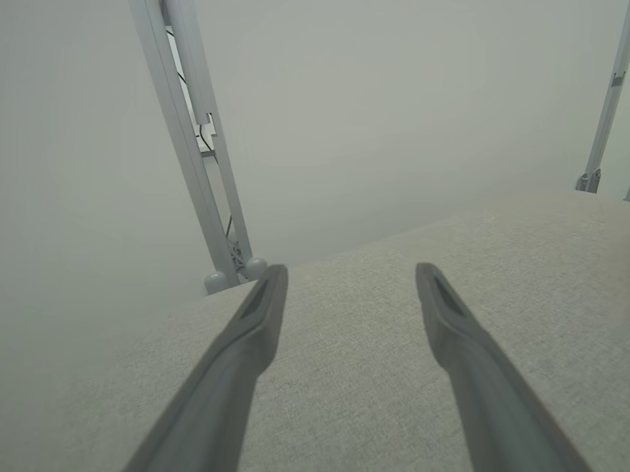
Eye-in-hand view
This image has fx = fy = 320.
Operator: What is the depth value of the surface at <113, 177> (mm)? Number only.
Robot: 497
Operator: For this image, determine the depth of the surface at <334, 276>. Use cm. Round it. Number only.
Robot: 32
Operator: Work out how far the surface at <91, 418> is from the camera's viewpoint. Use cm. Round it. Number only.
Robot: 21
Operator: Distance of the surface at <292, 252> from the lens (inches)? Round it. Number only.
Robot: 26
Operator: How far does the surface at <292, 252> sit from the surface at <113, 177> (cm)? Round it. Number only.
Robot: 32
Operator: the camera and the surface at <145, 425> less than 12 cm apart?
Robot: no
